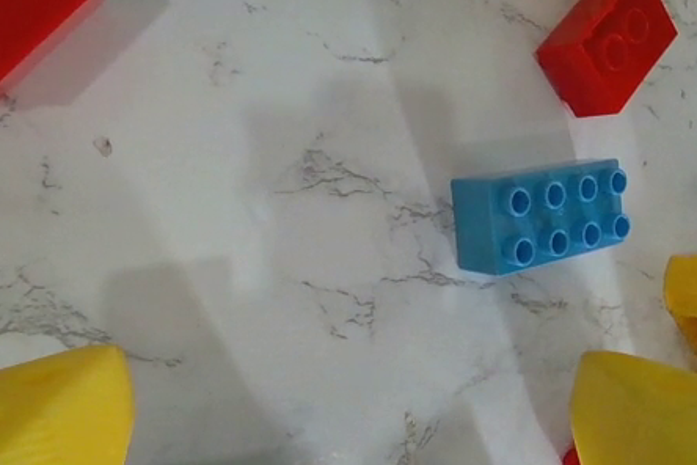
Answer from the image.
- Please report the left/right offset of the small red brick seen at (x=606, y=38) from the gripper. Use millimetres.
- With respect to the gripper tips, the lateral displacement of the small red brick seen at (x=606, y=38) is 88 mm right.
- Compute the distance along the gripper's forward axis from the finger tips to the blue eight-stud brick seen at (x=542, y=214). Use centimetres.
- The approach-axis offset between the TCP and the blue eight-stud brick seen at (x=542, y=214) is 11 cm.
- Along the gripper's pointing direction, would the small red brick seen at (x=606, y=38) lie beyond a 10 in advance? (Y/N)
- N
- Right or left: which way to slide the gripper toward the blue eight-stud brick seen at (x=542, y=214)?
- Measured against the claw, the blue eight-stud brick seen at (x=542, y=214) lies right.
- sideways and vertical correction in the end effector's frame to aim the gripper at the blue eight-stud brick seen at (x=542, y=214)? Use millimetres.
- Aligning the claw with the blue eight-stud brick seen at (x=542, y=214) in the tool frame takes 62 mm right and 35 mm down.
